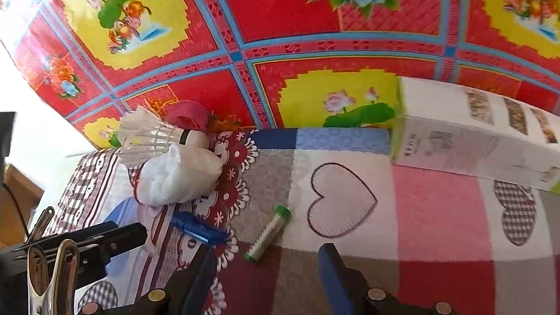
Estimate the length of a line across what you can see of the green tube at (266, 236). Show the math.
Real size ≈ 4.2 cm
Endpoints: (250, 260), (287, 207)
Size in pixels = √((287 − 250)² + (260 − 207)²) = 65 px
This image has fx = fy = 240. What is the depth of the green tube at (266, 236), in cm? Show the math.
Distance = focal length × real size ÷ size in pixels = 240 × 4.2 ÷ 65 = 15.5 cm
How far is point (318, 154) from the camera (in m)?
0.18
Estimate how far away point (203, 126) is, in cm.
20.5
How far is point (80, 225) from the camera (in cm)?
22.3
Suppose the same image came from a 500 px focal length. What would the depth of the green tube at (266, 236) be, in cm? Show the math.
Distance = focal length × real size ÷ size in pixels = 500 × 4.2 ÷ 65 = 32.3 cm
